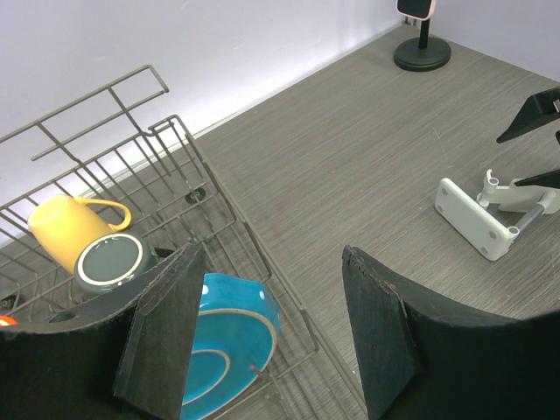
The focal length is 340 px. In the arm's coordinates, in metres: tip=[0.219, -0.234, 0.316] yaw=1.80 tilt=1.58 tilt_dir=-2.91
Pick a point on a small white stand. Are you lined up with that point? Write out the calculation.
Small white stand: at (467, 214)
Spot straight below the gripper: (328, 400)
Offset right in the picture ~ 0.196 m
Offset up in the picture ~ 0.188 m
Picture right, in the arm's axes = (cos(yaw), sin(yaw)) = (cos(1.80), sin(1.80)) = (-0.227, 0.974)
Picture up, in the arm's axes = (-sin(yaw), cos(yaw)) = (-0.974, -0.227)
Move = offset right * picture right + offset up * picture up = 0.196 * (-0.227, 0.974) + 0.188 * (-0.974, -0.227) = (-0.228, 0.148) m
Target = tip + move = (0.219, -0.234) + (-0.228, 0.148) = (-0.009, -0.086) m
Length of the move = sqrt((-0.228)**2 + 0.148**2) = 0.272 m
Lined up (within 0.02 m)? 0.272 >= 0.02, so no
